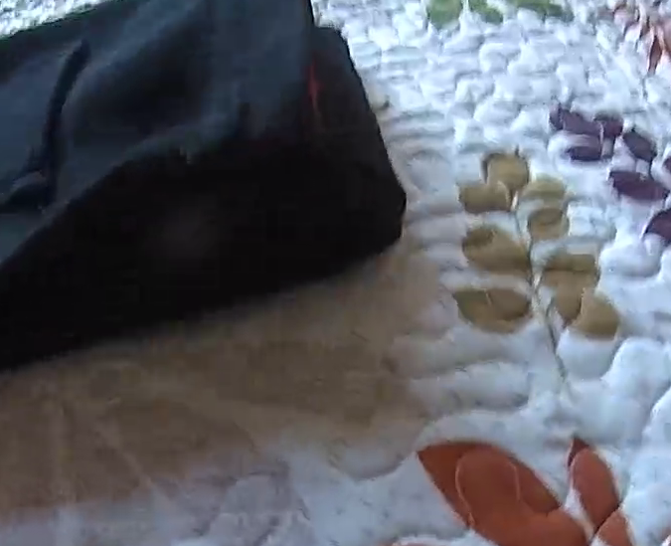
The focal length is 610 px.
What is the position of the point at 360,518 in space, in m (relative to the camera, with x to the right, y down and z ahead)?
(0.008, 0.069, 0.162)

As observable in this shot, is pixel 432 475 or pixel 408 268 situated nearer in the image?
pixel 432 475

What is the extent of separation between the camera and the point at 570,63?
0.297 meters

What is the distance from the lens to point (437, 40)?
0.320m

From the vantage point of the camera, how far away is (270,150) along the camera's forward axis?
0.586ft

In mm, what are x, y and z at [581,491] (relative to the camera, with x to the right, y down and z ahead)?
(73, 60, 159)

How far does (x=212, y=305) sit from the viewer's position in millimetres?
208

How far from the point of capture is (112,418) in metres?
0.191

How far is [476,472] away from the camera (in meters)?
0.167

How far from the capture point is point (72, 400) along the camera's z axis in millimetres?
197

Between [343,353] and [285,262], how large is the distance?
0.117 feet

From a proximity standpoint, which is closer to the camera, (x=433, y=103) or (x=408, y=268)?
(x=408, y=268)

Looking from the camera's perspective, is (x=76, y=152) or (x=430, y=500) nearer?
(x=430, y=500)

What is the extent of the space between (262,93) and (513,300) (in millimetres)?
106

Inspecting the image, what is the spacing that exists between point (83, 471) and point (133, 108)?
131 mm

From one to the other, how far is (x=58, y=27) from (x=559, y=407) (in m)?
0.276

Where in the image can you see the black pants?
(79, 182)

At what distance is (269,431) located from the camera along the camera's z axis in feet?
0.597
